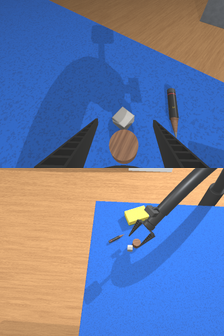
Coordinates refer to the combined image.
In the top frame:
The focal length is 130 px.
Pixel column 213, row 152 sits 7.5 in from the camera.
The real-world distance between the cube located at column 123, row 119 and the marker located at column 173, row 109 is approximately 3.5 in.
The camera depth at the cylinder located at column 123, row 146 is 7.3 in.
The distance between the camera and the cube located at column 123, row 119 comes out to 8.3 in.
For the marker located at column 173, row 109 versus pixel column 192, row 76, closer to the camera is the marker located at column 173, row 109.
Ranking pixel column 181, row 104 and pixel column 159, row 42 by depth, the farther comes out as pixel column 159, row 42.
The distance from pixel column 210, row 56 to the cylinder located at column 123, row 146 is 67.7 in.
